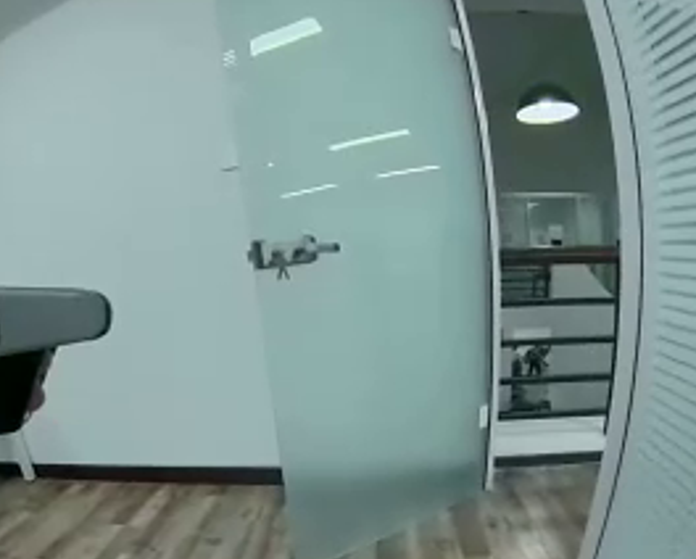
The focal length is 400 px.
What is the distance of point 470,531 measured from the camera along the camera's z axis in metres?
1.285

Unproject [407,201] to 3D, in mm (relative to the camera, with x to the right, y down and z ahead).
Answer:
(188, -247, 1335)

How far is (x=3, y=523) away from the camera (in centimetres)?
124.8

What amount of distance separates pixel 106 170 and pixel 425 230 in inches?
54.46

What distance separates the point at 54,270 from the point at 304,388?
1.504 m

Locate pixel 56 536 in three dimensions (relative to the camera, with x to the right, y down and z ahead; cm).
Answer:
(-127.0, 105.7, 118.9)

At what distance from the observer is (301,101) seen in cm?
112.9

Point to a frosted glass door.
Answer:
(351,196)

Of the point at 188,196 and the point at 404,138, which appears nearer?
the point at 404,138

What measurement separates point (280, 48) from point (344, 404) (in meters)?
1.027

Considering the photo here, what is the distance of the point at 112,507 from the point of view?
1.454 meters

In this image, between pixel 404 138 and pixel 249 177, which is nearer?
pixel 249 177

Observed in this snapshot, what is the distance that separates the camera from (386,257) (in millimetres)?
1268

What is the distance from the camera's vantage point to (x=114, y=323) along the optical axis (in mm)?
1687

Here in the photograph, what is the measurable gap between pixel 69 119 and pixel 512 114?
2.551 m

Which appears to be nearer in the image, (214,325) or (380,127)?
(380,127)

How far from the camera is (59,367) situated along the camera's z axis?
1716 mm

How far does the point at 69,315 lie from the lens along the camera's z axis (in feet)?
0.499
